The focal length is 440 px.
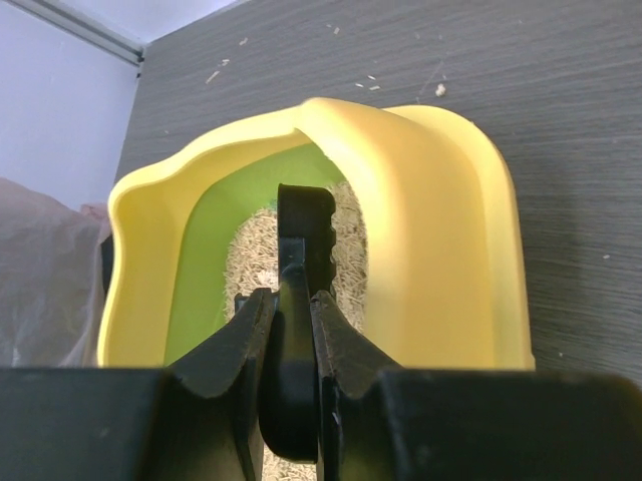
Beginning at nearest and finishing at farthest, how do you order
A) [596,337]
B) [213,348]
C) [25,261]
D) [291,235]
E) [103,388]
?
[103,388], [213,348], [291,235], [596,337], [25,261]

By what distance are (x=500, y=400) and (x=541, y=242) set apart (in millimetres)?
254

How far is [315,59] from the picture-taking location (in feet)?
1.385

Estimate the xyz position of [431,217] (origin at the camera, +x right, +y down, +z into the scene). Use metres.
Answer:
(0.044, -0.009, 0.174)

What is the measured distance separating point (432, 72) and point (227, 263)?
23.2 cm

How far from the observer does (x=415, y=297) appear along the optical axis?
0.160 meters

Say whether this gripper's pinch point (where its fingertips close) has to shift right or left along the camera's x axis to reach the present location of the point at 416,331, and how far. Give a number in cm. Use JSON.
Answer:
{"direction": "right", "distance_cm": 4.5}

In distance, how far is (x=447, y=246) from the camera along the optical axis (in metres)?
0.178

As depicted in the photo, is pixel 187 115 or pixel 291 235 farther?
pixel 187 115

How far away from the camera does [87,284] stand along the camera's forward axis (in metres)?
0.316

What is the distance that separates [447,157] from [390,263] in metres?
0.068

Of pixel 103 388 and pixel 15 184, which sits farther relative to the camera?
pixel 15 184

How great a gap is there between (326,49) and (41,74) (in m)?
0.531

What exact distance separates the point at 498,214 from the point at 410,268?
62 millimetres

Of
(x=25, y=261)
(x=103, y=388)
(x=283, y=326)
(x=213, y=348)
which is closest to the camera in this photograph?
(x=103, y=388)

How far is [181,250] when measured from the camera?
14.36 inches

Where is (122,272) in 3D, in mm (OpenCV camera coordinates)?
(-142, 23, 304)

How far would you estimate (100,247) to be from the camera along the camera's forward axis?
0.345 metres

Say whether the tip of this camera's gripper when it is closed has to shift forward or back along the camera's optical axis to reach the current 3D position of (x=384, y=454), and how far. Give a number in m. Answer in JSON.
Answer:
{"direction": "back", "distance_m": 0.112}

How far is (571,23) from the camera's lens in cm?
27.2

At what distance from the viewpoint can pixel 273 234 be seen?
374 millimetres

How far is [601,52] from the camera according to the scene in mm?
258

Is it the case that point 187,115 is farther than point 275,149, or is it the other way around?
point 187,115

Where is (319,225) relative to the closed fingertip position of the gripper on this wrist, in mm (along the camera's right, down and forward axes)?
(10, -26, 47)

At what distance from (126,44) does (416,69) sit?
617 mm

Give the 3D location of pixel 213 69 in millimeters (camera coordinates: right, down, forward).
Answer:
(-138, -218, 549)

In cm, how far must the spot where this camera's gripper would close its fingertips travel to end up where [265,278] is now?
22.9
